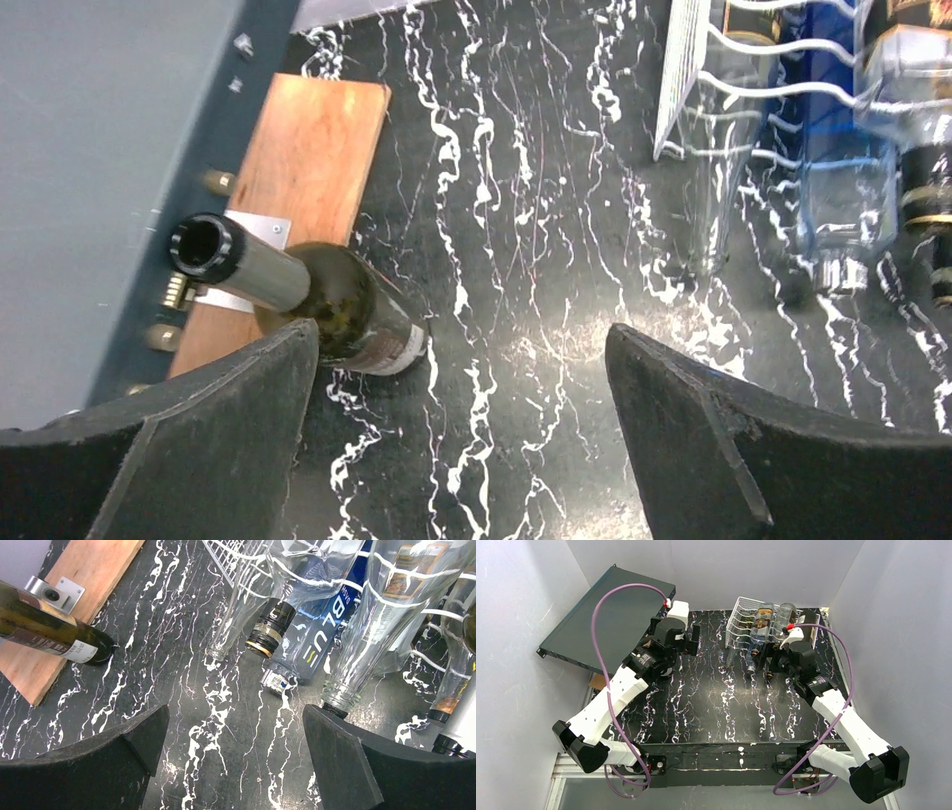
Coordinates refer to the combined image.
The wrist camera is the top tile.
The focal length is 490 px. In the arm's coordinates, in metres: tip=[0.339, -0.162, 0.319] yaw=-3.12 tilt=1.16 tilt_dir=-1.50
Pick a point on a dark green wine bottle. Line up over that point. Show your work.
Dark green wine bottle: at (336, 310)
Going straight down, the gripper lands at: (504, 388)
Gap right in the picture ≈ -0.084 m
Gap up in the picture ≈ 0.033 m
Picture right, in the arm's axes = (cos(yaw), sin(yaw)) = (cos(-3.12), sin(-3.12)) = (-1.000, -0.022)
Picture up, in the arm's axes = (-sin(yaw), cos(yaw)) = (0.022, -1.000)
Move = gap right × picture right + gap up × picture up = -0.084 × (-1.000, -0.022) + 0.033 × (0.022, -1.000) = (0.085, -0.031) m
Target = tip + move = (0.339, -0.162) + (0.085, -0.031) = (0.424, -0.193) m
Length of the move = √(0.085² + (-0.031)²) = 0.090 m
Lined up to begin with (within 0.02 m)? 0.090 ≥ 0.02, so no
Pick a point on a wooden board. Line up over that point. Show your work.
Wooden board: at (302, 170)
Going straight down, the gripper lands at: (504, 388)
Gap right in the picture ≈ -0.206 m
Gap up in the picture ≈ 0.224 m
Picture right, in the arm's axes = (cos(yaw), sin(yaw)) = (cos(-3.12), sin(-3.12)) = (-1.000, -0.022)
Picture up, in the arm's axes = (-sin(yaw), cos(yaw)) = (0.022, -1.000)
Move = gap right × picture right + gap up × picture up = -0.206 × (-1.000, -0.022) + 0.224 × (0.022, -1.000) = (0.211, -0.219) m
Target = tip + move = (0.339, -0.162) + (0.211, -0.219) = (0.550, -0.381) m
Length of the move = √(0.211² + (-0.219)²) = 0.304 m
Lined up to begin with (within 0.02 m)? 0.304 ≥ 0.02, so no
